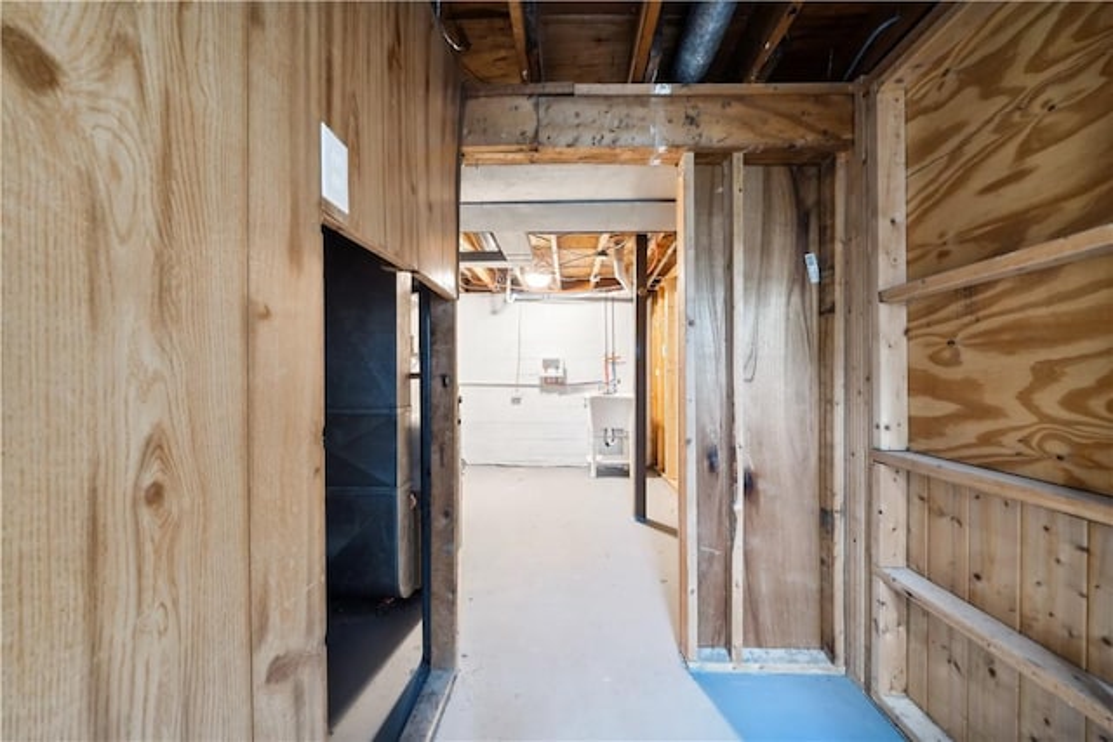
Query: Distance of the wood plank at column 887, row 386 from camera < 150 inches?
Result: Yes.
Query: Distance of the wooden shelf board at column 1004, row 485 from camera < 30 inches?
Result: No.
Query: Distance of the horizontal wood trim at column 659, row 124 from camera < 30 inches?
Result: No.
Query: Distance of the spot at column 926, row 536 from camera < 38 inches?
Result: No.
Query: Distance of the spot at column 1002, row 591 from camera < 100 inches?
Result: Yes.
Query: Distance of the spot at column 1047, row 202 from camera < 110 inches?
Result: Yes.
